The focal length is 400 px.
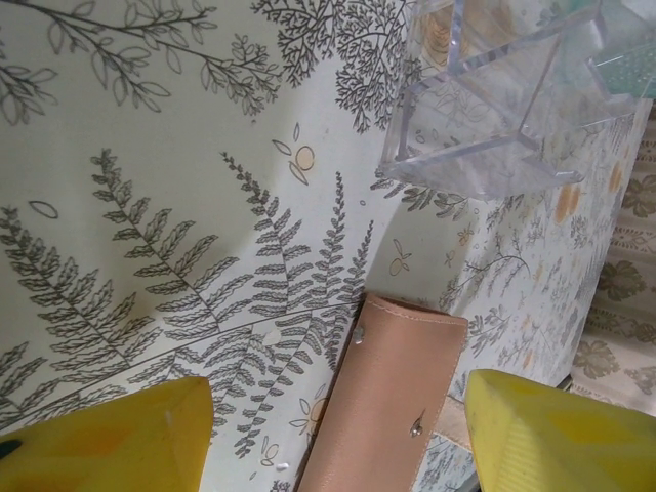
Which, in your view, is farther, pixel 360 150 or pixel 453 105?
pixel 453 105

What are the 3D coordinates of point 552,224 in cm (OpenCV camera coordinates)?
(19.4, -1.9, 34.7)

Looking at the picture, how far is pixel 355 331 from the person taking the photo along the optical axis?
0.156 m

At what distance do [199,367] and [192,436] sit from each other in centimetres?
3.2

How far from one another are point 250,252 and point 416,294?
0.346ft

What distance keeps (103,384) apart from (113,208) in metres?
0.042

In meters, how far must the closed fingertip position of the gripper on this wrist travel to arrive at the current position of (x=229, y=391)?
0.045

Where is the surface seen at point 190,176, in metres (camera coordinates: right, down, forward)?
(-0.034, -0.017, 0.096)

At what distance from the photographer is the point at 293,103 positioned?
4.45 inches

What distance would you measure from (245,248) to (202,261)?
0.54 inches

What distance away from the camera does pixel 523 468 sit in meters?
0.066

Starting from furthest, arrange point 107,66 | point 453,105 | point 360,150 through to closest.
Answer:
1. point 453,105
2. point 360,150
3. point 107,66

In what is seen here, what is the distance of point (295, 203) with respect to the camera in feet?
0.404

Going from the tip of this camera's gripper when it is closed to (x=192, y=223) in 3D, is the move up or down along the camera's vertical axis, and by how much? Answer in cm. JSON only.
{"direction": "up", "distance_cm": 4.0}

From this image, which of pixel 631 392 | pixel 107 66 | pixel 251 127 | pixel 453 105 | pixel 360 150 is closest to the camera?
pixel 107 66

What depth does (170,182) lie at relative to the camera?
9.3cm

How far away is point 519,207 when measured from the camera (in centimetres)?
27.2

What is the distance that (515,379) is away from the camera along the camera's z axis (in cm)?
8.5

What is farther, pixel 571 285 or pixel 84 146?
pixel 571 285

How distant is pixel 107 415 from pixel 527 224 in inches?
11.55

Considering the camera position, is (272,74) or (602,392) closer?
(272,74)

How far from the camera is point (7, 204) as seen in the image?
7.2 centimetres

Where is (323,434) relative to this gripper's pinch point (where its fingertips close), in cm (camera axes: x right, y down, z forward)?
(-0.5, 3.8, 5.9)

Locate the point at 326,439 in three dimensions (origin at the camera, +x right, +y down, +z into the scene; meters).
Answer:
(-0.002, 0.073, 0.152)

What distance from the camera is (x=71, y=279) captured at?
0.272 ft

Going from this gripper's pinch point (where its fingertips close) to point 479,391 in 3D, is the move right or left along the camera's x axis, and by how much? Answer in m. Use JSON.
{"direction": "right", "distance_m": 0.029}

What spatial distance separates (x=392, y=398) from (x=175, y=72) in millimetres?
134
